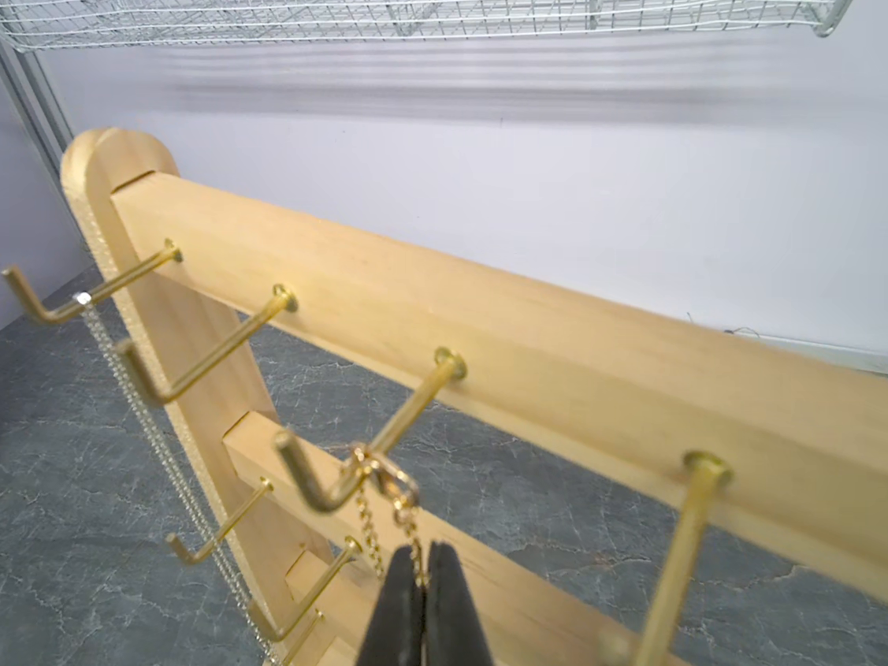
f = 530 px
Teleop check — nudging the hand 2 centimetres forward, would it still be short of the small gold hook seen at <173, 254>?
Yep.
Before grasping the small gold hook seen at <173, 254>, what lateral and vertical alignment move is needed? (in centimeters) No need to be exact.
Move the gripper 6 centimetres to the left and 4 centimetres up.
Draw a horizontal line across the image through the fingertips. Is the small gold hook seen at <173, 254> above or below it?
The small gold hook seen at <173, 254> appears above the fingertips in the image.
